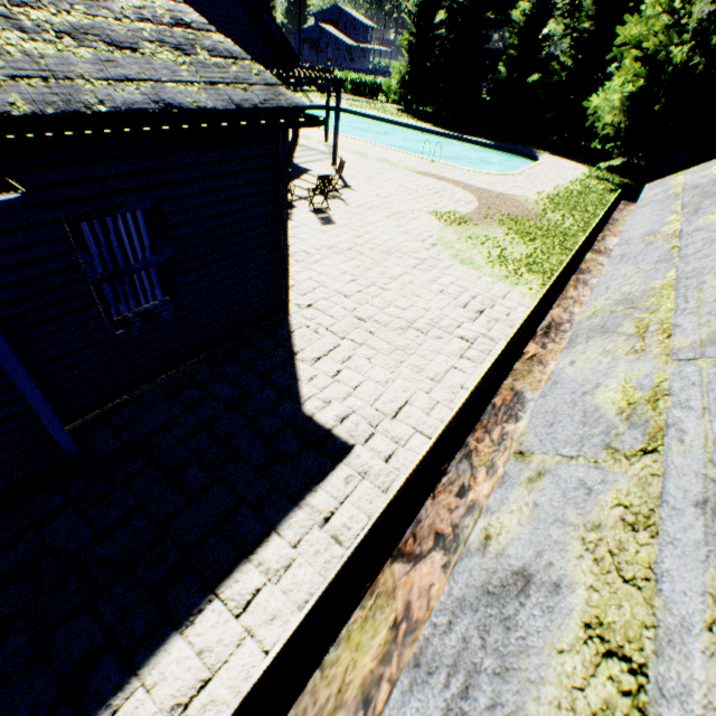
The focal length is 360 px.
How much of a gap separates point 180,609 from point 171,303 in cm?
389

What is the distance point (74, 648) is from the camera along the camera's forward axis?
3104mm

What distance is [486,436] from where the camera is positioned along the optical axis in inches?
47.6

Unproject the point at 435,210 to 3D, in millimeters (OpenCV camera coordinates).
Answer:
(2815, -5326, 12961)

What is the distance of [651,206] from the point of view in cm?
270

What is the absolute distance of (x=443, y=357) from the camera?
6734 millimetres

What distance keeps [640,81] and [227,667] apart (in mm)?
27279

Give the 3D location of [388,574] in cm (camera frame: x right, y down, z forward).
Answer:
(7, 52, 86)

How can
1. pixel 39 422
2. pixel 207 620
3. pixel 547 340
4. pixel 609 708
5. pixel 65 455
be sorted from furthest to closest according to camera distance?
pixel 65 455
pixel 39 422
pixel 207 620
pixel 547 340
pixel 609 708

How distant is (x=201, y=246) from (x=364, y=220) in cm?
752

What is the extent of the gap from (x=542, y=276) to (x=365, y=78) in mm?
41522

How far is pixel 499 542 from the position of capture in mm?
693

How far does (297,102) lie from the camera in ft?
16.4

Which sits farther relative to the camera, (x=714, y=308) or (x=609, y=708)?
(x=714, y=308)

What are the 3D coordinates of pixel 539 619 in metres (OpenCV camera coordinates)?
(0.28, 0.40, 0.55)

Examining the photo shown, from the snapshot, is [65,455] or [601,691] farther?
[65,455]

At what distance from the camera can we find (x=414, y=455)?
197 inches

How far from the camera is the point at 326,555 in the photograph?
3.90 meters

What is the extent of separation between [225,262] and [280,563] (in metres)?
4.22

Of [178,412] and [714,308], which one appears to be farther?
[178,412]

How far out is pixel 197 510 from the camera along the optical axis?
410 cm

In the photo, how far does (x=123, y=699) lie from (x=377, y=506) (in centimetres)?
277

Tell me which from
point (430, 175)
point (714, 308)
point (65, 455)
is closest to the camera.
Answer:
point (714, 308)
